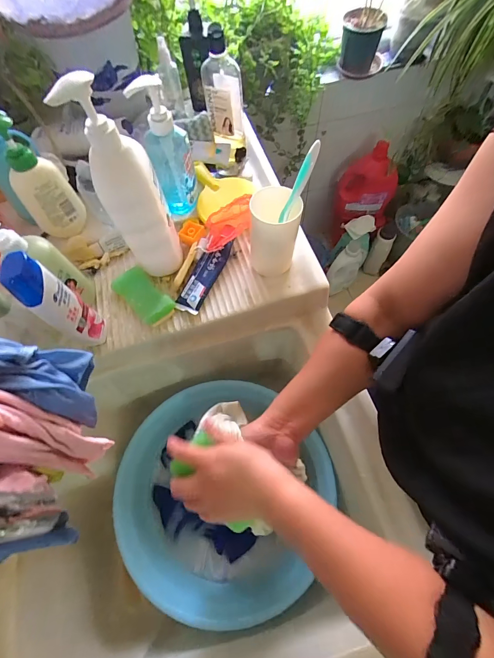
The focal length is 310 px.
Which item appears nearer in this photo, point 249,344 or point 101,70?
point 249,344

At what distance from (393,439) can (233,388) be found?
0.957ft

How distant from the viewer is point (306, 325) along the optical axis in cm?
52.9

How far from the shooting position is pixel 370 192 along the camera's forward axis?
1.478 meters

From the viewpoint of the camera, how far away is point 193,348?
511 millimetres

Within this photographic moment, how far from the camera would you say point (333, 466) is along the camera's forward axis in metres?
0.450

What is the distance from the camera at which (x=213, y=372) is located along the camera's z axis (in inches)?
23.52

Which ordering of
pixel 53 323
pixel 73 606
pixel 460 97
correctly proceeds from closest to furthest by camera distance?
pixel 53 323 → pixel 73 606 → pixel 460 97

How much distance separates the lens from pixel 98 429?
550 mm

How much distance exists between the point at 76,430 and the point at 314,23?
1.408 m

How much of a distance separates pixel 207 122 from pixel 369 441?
63.2cm

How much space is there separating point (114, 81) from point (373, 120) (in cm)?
113.6

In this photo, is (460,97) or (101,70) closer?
(101,70)

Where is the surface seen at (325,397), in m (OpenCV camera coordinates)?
(0.096, 0.084, 0.377)

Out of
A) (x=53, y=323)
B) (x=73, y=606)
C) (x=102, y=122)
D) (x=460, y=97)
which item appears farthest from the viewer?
(x=460, y=97)

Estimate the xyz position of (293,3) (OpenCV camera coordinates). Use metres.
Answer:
(0.141, -0.974, 0.967)

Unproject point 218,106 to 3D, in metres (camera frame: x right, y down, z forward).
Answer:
(-0.054, -0.412, 0.594)

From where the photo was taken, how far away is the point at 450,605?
0.228 meters

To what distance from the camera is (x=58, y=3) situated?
430 mm

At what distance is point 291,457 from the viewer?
1.255ft

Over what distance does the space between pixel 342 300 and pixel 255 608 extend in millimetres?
1443

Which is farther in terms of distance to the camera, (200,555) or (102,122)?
(200,555)

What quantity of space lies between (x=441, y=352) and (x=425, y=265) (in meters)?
0.087
